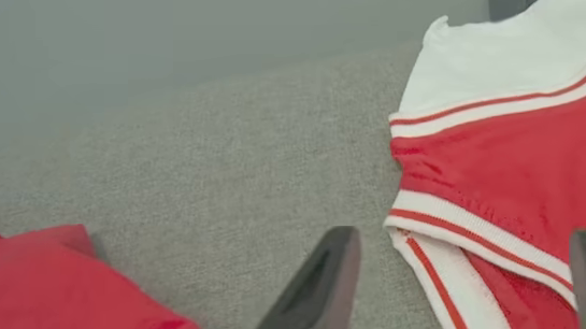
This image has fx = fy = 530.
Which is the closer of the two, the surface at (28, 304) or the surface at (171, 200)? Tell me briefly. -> The surface at (28, 304) is the nearer one.
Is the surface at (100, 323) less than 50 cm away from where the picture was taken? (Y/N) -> Y.
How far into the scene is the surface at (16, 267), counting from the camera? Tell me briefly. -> About 23.3 cm from the camera.
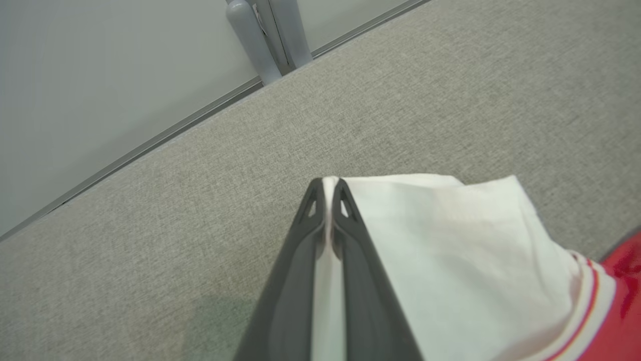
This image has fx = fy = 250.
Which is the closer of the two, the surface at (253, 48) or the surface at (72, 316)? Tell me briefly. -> The surface at (72, 316) is the nearer one.
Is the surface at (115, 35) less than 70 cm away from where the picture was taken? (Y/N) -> Y.
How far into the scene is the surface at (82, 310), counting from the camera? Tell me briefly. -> About 13.0 cm from the camera.
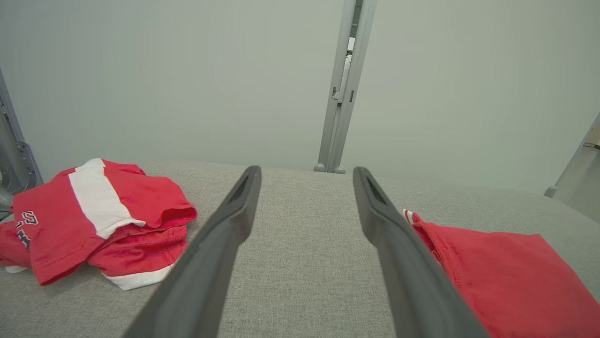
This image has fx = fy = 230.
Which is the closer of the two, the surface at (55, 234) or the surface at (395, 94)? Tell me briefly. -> The surface at (55, 234) is the nearer one.
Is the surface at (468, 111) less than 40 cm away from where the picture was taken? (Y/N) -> N.
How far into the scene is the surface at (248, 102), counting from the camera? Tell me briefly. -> About 71.5 cm from the camera.
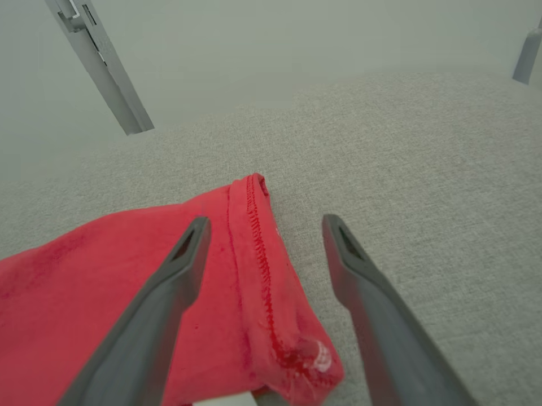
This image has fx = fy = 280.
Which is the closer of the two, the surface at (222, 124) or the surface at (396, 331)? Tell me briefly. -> The surface at (396, 331) is the nearer one.
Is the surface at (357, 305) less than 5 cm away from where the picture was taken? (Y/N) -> N.
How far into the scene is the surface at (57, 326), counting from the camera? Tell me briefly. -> About 13.4 cm from the camera.
